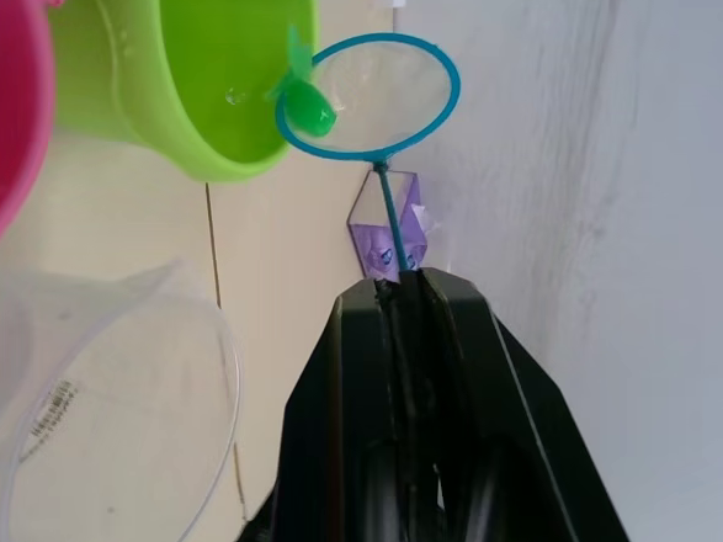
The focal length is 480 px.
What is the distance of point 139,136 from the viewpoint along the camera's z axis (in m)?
0.180

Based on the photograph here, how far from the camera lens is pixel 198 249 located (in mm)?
323

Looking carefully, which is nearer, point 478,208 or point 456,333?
point 456,333

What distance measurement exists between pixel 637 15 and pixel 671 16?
0.035 meters

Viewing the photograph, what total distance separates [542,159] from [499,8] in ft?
0.650

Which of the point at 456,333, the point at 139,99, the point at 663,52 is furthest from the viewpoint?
the point at 663,52

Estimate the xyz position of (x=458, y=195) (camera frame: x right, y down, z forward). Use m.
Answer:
(0.141, -0.109, 0.701)

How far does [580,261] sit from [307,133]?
57.6 centimetres

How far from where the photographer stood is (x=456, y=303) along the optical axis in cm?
7.2

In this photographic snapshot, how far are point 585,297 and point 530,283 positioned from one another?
0.077 meters

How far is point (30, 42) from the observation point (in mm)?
115

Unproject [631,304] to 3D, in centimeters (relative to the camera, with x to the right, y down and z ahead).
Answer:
(37.4, 4.7, 66.6)

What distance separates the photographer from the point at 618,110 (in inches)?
23.48

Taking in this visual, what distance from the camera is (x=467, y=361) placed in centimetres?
6.3

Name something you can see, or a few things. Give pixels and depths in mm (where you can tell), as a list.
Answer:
- small blue-rimmed hoop net (367, 97)
- tiny green toy fish (304, 105): 201 mm

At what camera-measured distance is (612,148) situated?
0.612 m

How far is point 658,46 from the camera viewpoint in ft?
1.838

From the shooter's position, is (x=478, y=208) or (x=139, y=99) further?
(x=478, y=208)
